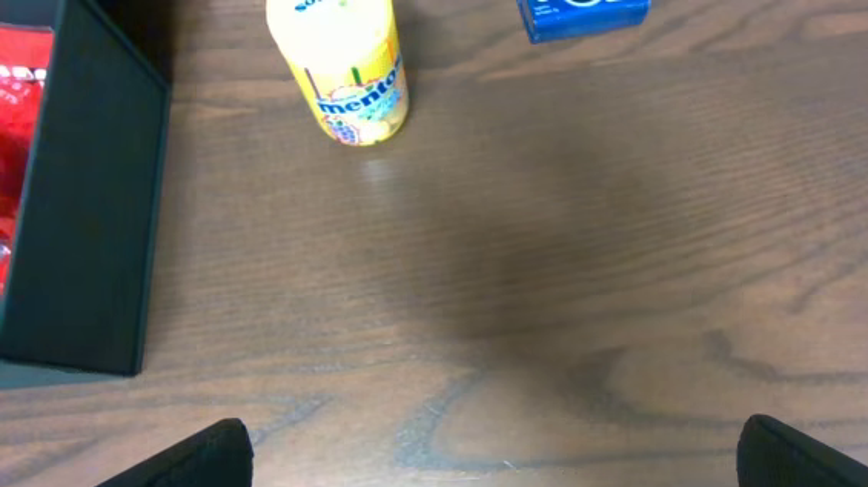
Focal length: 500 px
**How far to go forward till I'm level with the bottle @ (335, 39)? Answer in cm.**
16.9 cm.

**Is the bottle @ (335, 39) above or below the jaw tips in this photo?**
Above.

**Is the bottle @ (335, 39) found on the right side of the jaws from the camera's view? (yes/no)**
No.

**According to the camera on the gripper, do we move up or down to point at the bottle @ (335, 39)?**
Up.

